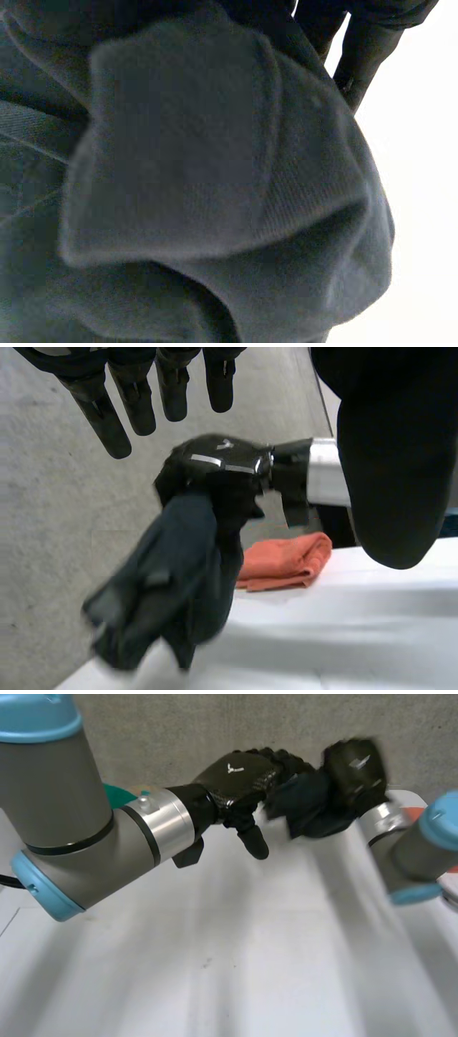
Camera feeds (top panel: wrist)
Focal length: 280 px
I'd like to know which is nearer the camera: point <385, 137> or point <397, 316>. point <397, 316>
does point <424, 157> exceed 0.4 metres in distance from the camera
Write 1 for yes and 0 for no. 1
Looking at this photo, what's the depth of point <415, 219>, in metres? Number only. 0.472
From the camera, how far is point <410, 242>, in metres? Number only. 0.463
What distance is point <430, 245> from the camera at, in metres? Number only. 0.457
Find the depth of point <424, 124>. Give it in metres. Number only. 0.513
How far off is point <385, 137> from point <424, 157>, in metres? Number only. 0.072
